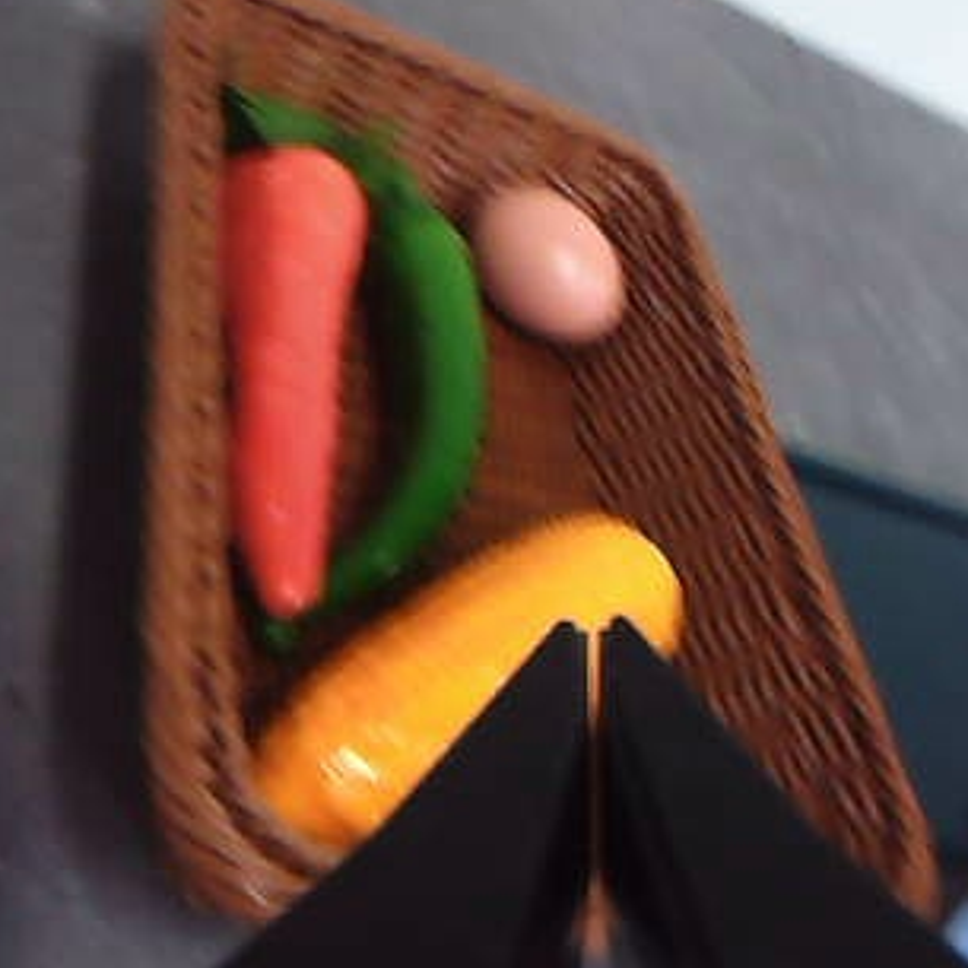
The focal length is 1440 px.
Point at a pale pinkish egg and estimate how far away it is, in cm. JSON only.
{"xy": [550, 268], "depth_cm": 47.1}
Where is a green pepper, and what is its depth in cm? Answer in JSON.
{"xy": [430, 388], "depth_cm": 39.7}
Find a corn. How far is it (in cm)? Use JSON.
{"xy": [449, 668], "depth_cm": 31.2}
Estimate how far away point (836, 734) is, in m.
0.38
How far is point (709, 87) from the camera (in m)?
0.78
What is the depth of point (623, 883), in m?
0.10
